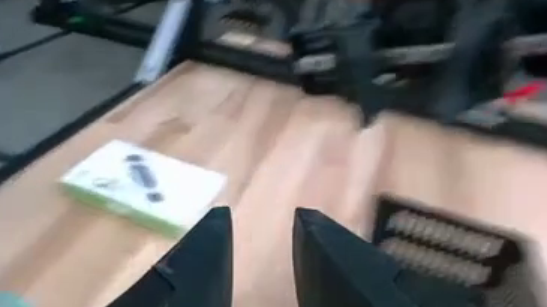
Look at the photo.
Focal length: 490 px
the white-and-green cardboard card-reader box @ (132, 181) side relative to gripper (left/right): left
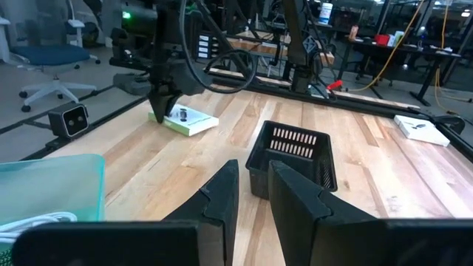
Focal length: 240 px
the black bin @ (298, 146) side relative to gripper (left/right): right
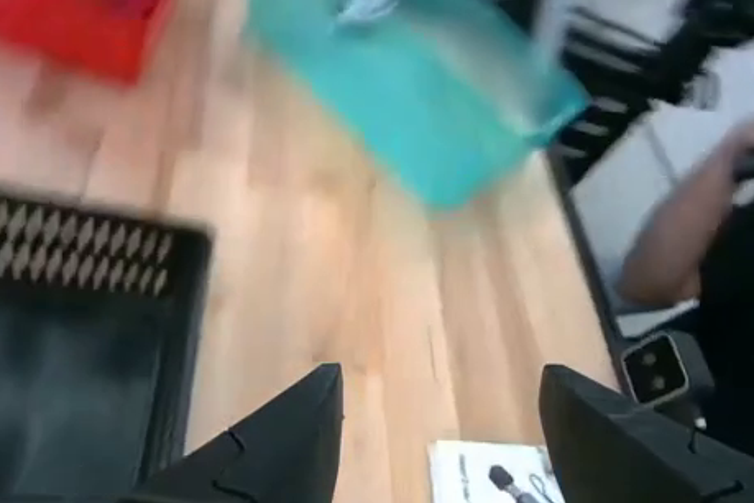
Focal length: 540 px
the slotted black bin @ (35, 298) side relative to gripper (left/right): left
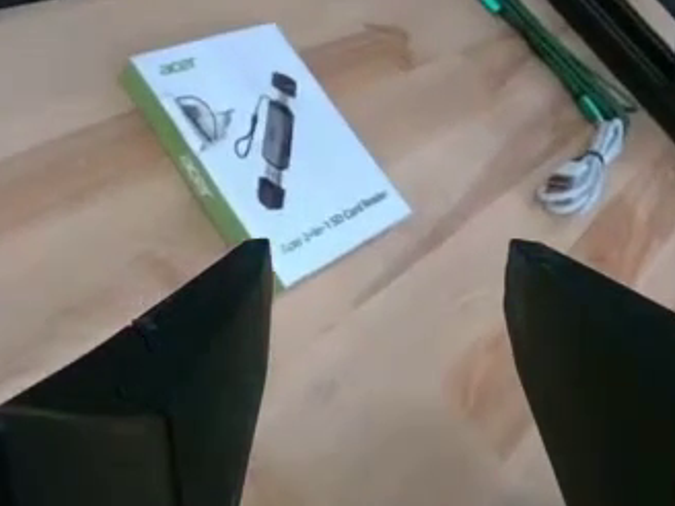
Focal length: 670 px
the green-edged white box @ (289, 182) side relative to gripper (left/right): left
